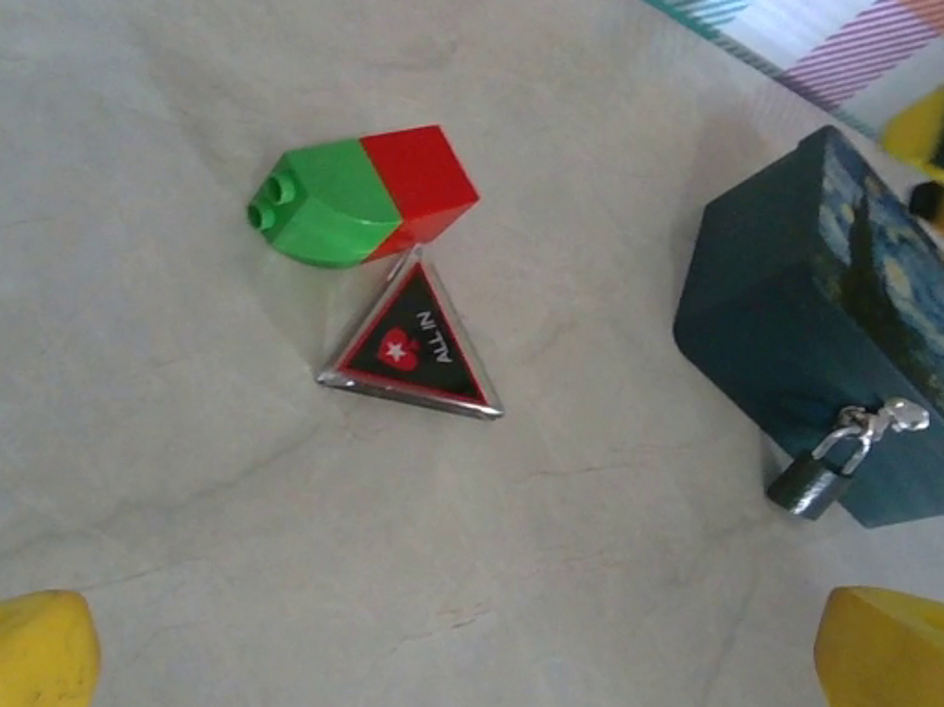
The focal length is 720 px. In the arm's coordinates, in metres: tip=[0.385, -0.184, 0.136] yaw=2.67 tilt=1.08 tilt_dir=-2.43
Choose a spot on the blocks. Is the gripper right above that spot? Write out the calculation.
Blocks: pixel (357, 195)
Going straight down, the gripper lands at: (181, 688)
Gap right in the picture ≈ 0.020 m
Gap up in the picture ≈ 0.139 m
Picture right, in the arm's axes = (cos(yaw), sin(yaw)) = (cos(2.67), sin(2.67)) = (-0.891, 0.454)
Picture up, in the arm's axes = (-sin(yaw), cos(yaw)) = (-0.454, -0.891)
Move = gap right × picture right + gap up × picture up = 0.020 × (-0.891, 0.454) + 0.139 × (-0.454, -0.891) = (-0.081, -0.115) m
Target = tip + move = (0.385, -0.184) + (-0.081, -0.115) = (0.304, -0.299) m
Distance to move = √((-0.081)² + (-0.115)²) = 0.141 m
Lined up (within 0.02 m)? 0.141 ≥ 0.02, so no
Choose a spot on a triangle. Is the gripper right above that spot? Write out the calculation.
Triangle: pixel (410, 344)
Going straight down, the gripper lands at: (181, 688)
Gap right in the picture ≈ 0.055 m
Gap up in the picture ≈ 0.108 m
Picture right, in the arm's axes = (cos(yaw), sin(yaw)) = (cos(2.67), sin(2.67)) = (-0.891, 0.454)
Picture up, in the arm's axes = (-sin(yaw), cos(yaw)) = (-0.454, -0.891)
Move = gap right × picture right + gap up × picture up = 0.055 × (-0.891, 0.454) + 0.108 × (-0.454, -0.891) = (-0.098, -0.071) m
Target = tip + move = (0.385, -0.184) + (-0.098, -0.071) = (0.287, -0.255) m
Distance to move = √((-0.098)² + (-0.071)²) = 0.121 m
Lined up (within 0.02 m)? 0.121 ≥ 0.02, so no
